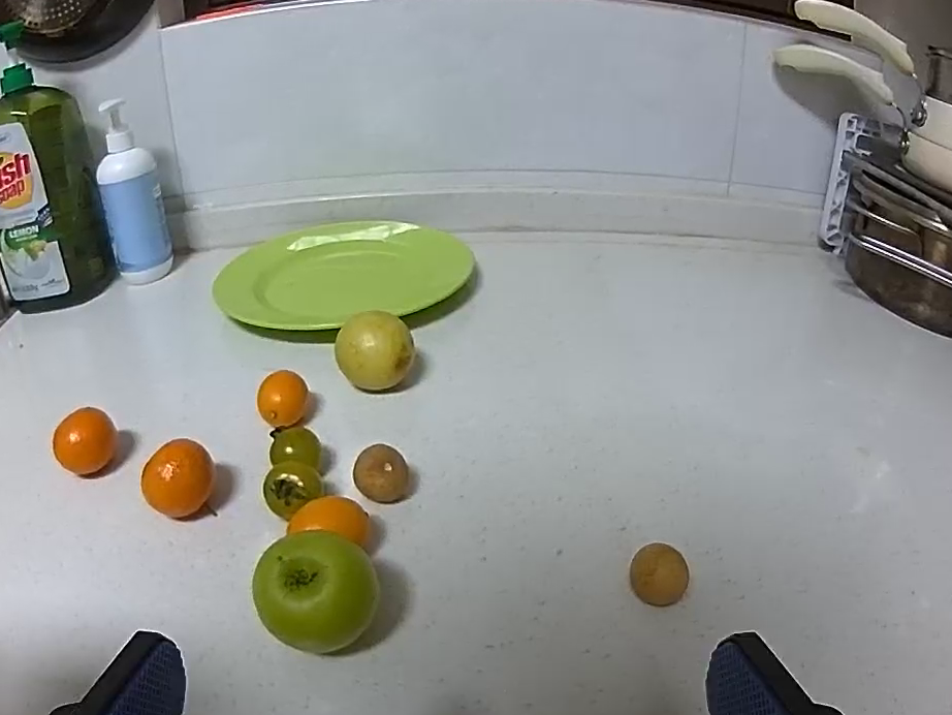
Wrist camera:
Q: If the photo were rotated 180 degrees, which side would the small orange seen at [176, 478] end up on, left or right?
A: right
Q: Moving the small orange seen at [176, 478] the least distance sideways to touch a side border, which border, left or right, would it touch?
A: left
